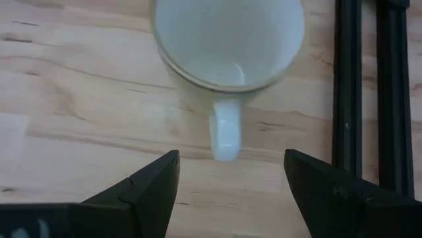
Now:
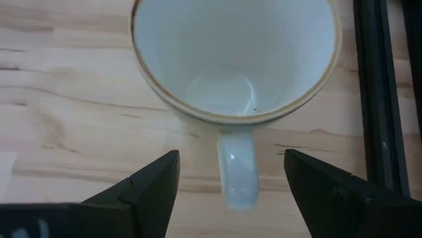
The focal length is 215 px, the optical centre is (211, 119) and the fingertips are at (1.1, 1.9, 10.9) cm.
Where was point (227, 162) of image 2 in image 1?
[218, 125]
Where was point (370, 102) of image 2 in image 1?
[339, 90]
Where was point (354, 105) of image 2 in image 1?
[327, 93]
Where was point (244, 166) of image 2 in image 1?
[232, 129]
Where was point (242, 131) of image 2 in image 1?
[234, 98]
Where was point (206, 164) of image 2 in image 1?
[199, 135]
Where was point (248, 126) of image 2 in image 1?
[238, 94]
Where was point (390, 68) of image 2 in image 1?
[358, 63]
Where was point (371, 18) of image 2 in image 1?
[347, 18]
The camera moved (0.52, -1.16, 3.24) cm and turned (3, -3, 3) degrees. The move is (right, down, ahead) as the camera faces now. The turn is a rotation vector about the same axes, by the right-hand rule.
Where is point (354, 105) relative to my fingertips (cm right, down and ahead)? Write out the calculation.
Same point in image 1: (327, 93)
Lens distortion: small
With the camera's turn undone = (327, 93) rotated by (-3, 3, -3) degrees = (340, 97)
Parallax in x = 340 − 354 = -14 px
Pixels from centre = 340 − 211 = 129 px
Depth = (focal length × move right − pixels from centre × move ahead) ÷ parallax = (215 × 0.52 − 129 × 3.24) ÷ (-14) = (111.8 − 417.96) ÷ (-14) = -306.16 ÷ (-14) = 21.9 cm
Right of the camera ≈ 14.8 cm
Down from the camera ≈ -1.5 cm
From the fingertips = (right, down, depth) − fingertips = (14.8, -1.5, 21.9) − (1.1, 1.9, 10.9) = (13.7, -3.4, 11.0) cm
Between the fingers? no
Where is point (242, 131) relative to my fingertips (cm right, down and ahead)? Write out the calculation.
Same point in image 1: (234, 98)
Lens distortion: small
With the camera's turn undone = (234, 98) rotated by (-3, 3, -3) degrees = (245, 108)
Parallax in y = 108 − 131 = -23 px
Pixels from centre = 108 − 119 = -11 px
Depth = (focal length × move down − pixels from centre × move ahead) ÷ parallax = (215 × (-1.16) − (-11) × 3.24) ÷ (-23) = (-249.4 − (-35.64)) ÷ (-23) = -213.76 ÷ (-23) = 9.3 cm
Right of the camera = (x − centre x) × depth ÷ focal length = (242 − 211) × 9.3 ÷ 215 = 1.3 cm
Down from the camera = (y − centre y) × depth ÷ focal length = (131 − 119) × 9.3 ÷ 215 = 0.5 cm
From the fingertips = (right, down, depth) − fingertips = (1.3, 0.5, 9.3) − (1.1, 1.9, 10.9) = (0.2, -1.4, -1.6) cm
Between the fingers? no
